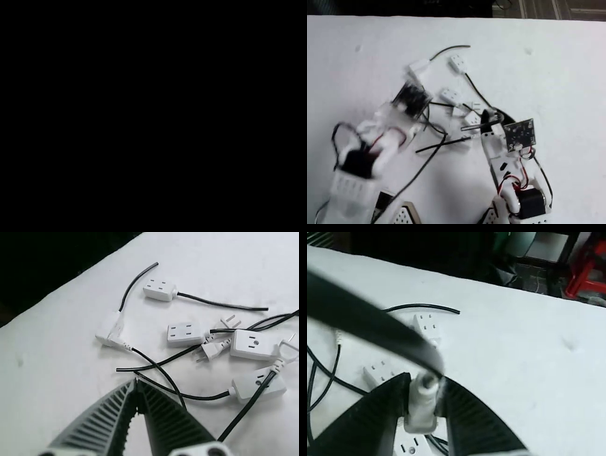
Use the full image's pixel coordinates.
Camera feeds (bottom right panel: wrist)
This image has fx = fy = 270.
The photo places the white plug at (x=421, y=404) at a depth of 5in.
